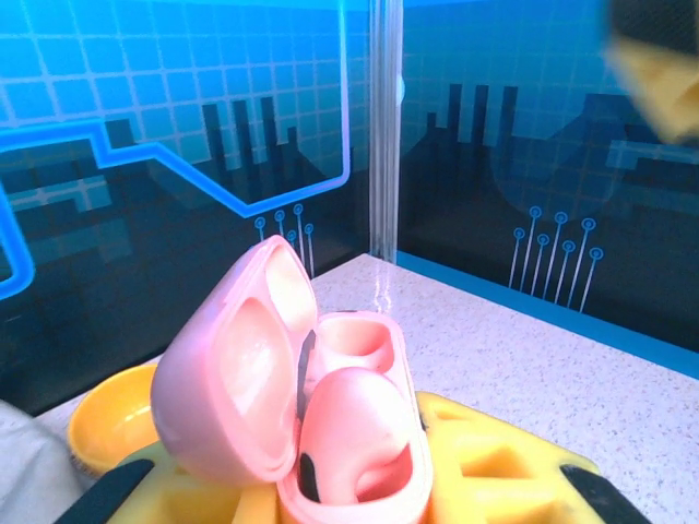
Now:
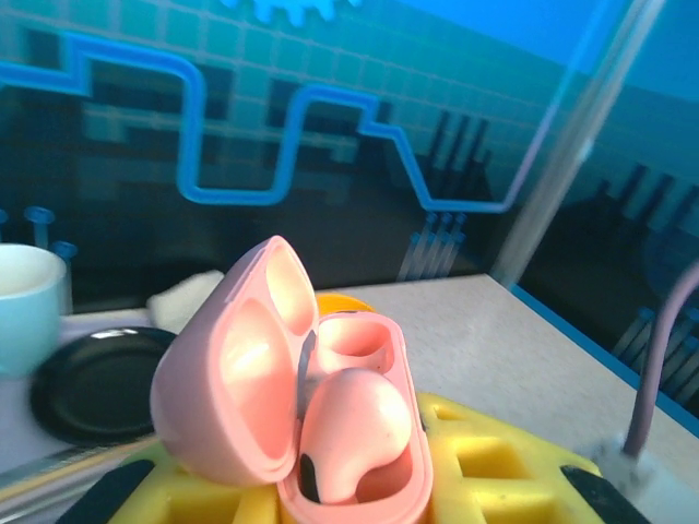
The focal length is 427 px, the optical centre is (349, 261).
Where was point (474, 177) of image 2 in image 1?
[289, 161]
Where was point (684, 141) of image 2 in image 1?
[479, 44]
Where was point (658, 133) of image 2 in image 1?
[454, 46]
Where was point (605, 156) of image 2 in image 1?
[419, 88]
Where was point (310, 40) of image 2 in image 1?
out of view
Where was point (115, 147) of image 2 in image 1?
out of view
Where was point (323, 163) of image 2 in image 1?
[70, 218]
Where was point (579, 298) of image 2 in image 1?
[457, 241]
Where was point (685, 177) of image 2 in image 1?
[497, 81]
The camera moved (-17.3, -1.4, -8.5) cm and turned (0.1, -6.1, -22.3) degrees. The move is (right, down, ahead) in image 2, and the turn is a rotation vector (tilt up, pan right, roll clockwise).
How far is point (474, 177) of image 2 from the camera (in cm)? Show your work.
Match in image 1: (289, 161)
Lens distortion: small
Without the rotation = (289, 161) rotated by (-0.1, 6.1, 22.3) degrees = (376, 156)
Disparity in x = 376 - 474 = -98 px
Pixels from centre = 376 - 349 = 27 px
Depth = (focal length × move right - pixels from centre × move ahead) / disparity = (427 × (-17.3) - 27 × (-8.5)) / (-98) = (-7387.1 - (-229.5)) / (-98) = -7157.6 / (-98) = 73.0 cm
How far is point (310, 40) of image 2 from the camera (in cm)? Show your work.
Match in image 1: out of view, so can't triangulate
Depth ≈ 46.2 cm
